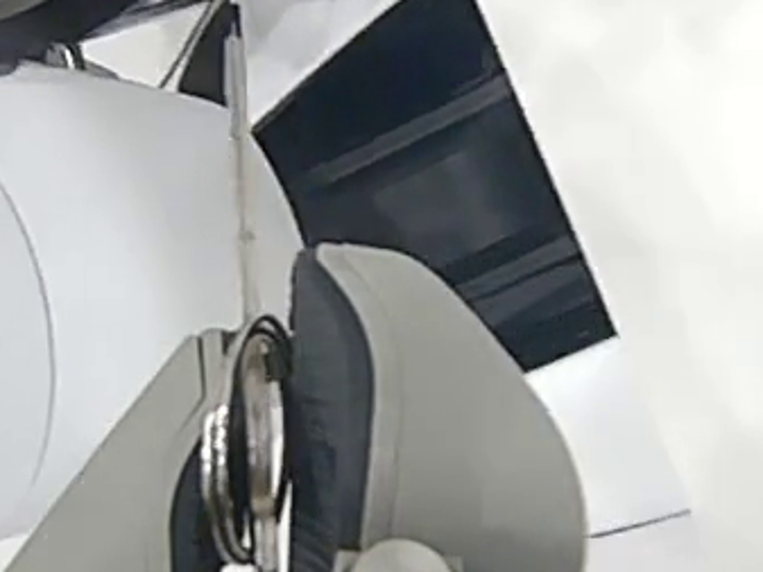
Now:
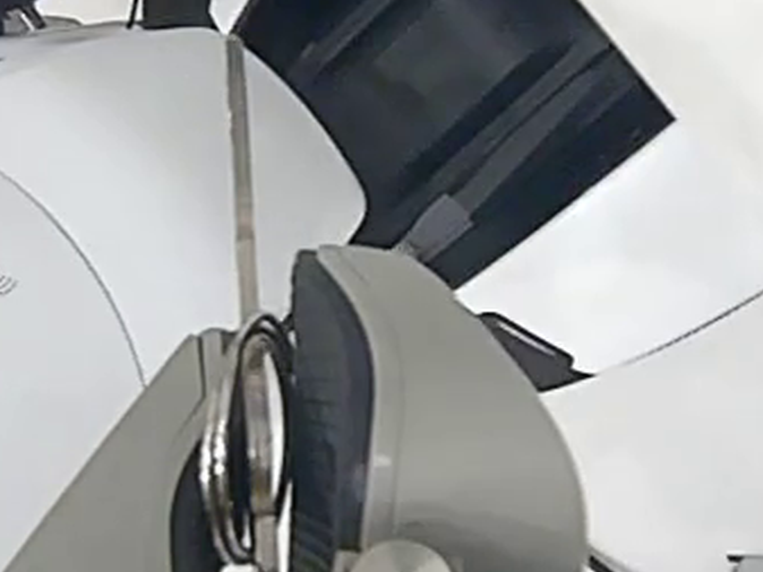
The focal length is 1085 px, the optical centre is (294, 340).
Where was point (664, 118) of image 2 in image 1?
[608, 331]
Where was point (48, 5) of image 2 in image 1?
[93, 51]
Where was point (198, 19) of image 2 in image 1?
[223, 99]
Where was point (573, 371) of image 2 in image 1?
hidden
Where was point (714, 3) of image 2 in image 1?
[665, 214]
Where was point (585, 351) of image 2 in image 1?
hidden
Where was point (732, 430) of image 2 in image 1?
out of view
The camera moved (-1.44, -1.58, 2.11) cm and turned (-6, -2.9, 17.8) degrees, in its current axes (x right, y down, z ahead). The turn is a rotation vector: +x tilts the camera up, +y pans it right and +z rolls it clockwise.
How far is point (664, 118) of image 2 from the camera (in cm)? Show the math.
Match in image 1: (608, 331)
Lens distortion: too large to triangulate
Depth by eye ≈ 75.1 cm
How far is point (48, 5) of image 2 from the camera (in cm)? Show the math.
Match in image 1: (93, 51)
Lens distortion: small
Corrected for the turn = (93, 51) rotated by (6, 2.9, -17.8) degrees = (45, 0)
Parallax in y = 0 - 5 = -5 px, too small to triangulate
Depth by eye ≈ 128.3 cm
